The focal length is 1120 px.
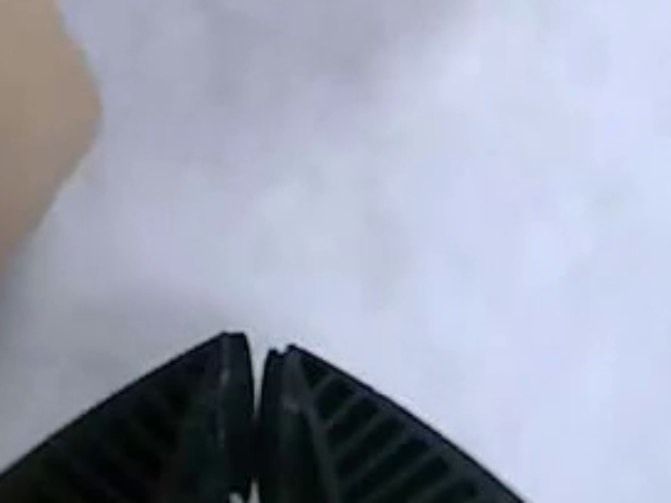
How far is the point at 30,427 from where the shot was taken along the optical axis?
0.14m

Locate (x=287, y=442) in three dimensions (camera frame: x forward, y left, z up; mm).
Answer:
(116, 5, -20)

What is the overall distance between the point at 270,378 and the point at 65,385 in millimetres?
27

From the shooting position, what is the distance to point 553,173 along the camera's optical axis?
135 millimetres

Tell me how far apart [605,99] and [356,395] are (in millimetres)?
48

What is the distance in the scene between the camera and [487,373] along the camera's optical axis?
13.5cm

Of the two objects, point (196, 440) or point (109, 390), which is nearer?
point (196, 440)

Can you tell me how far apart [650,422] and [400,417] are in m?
0.04

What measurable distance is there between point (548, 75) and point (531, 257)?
2.2 centimetres

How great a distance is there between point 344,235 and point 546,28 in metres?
0.04

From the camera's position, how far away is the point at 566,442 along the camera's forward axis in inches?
5.28

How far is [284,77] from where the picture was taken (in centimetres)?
13.7

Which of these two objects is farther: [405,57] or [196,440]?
[405,57]

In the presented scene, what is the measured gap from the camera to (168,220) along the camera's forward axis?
136 millimetres

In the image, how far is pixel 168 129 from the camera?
0.449 ft

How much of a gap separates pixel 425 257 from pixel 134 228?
3.6cm

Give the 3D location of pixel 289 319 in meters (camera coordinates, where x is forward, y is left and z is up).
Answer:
(0.135, 0.006, -0.008)

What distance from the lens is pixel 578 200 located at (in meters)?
0.14

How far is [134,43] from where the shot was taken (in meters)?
0.14

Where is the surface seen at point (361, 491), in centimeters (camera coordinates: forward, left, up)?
(10.5, -0.2, -2.2)
